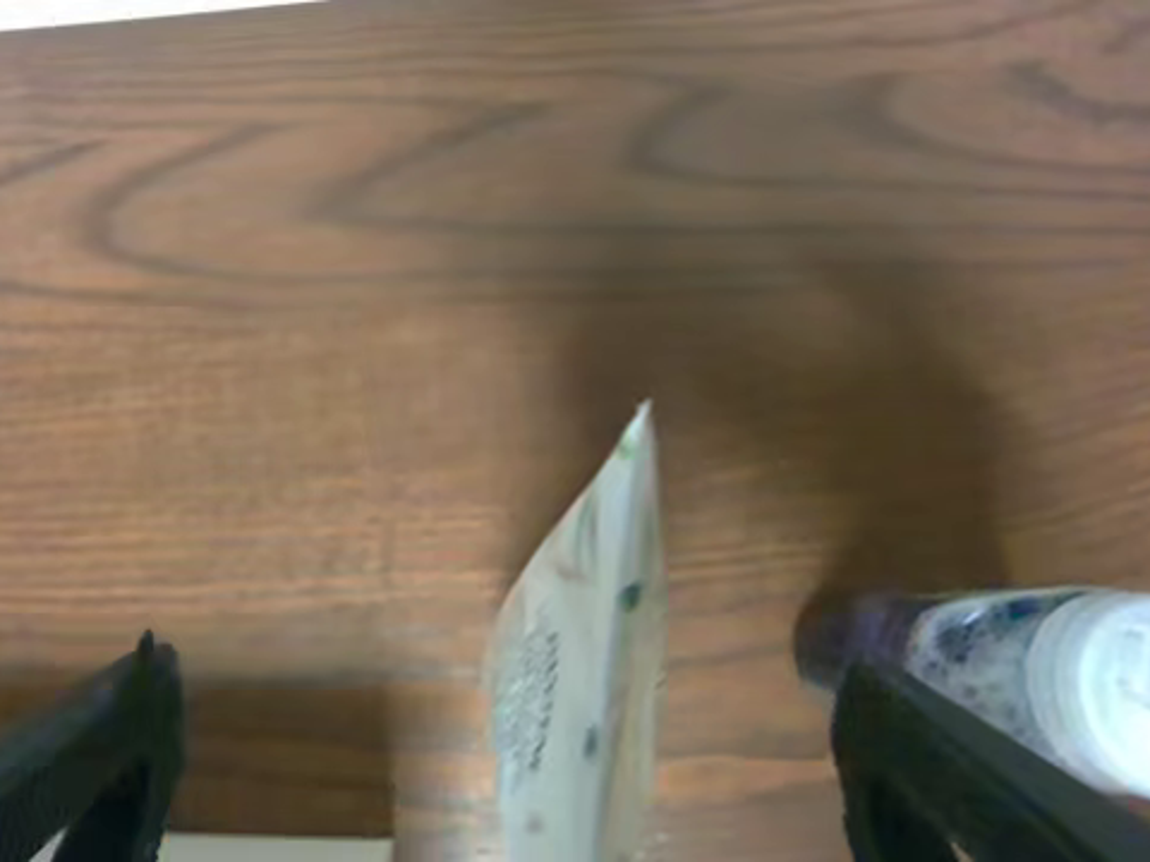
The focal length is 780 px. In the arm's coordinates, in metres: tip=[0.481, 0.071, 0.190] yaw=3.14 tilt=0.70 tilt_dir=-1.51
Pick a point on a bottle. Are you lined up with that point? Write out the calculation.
Bottle: at (1124, 681)
Spot straight below the gripper: (538, 667)
Gap right in the picture ~ 0.121 m
Gap up in the picture ~ 0.002 m
Picture right, in the arm's axes = (cos(yaw), sin(yaw)) = (cos(3.14), sin(3.14)) = (-1.000, 0.002)
Picture up, in the arm's axes = (-sin(yaw), cos(yaw)) = (-0.002, -1.000)
Move = gap right * picture right + gap up * picture up = 0.121 * (-1.000, 0.002) + 0.002 * (-0.002, -1.000) = (-0.121, -0.002) m
Goal = tip + move = (0.481, 0.071) + (-0.121, -0.002) = (0.360, 0.069) m
Length of the move = sqrt((-0.121)**2 + (-0.002)**2) = 0.121 m
Lined up (within 0.02 m)? 0.121 >= 0.02, so no
